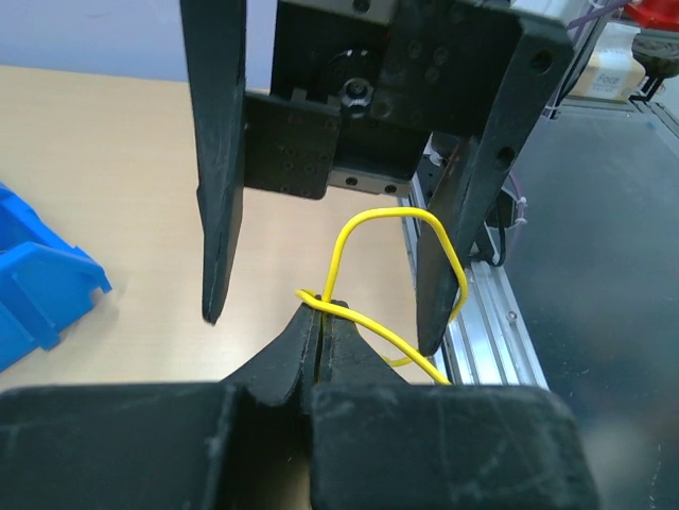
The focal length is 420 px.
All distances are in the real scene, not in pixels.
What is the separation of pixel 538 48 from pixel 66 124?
25.34 inches

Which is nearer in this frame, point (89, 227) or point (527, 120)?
point (527, 120)

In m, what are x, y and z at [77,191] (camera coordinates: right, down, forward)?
(-0.321, -0.084, 0.499)

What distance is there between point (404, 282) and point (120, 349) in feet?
0.97

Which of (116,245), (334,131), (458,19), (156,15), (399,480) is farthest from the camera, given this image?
(156,15)

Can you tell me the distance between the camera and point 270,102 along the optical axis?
0.546 ft

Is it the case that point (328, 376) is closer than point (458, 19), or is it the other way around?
point (328, 376)

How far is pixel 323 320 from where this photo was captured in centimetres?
12.1

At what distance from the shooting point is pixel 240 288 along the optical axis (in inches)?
17.31

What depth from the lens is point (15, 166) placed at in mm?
512

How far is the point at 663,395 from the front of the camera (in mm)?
420

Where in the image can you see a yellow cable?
[387, 211]

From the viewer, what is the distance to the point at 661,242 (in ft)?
1.89

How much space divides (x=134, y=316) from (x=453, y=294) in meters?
0.35

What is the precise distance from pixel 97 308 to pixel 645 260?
0.66 meters

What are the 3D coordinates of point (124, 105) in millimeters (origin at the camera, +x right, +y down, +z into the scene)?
(-330, -234, 622)

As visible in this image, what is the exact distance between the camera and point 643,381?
0.43 meters

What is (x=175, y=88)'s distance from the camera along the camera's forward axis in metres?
0.67
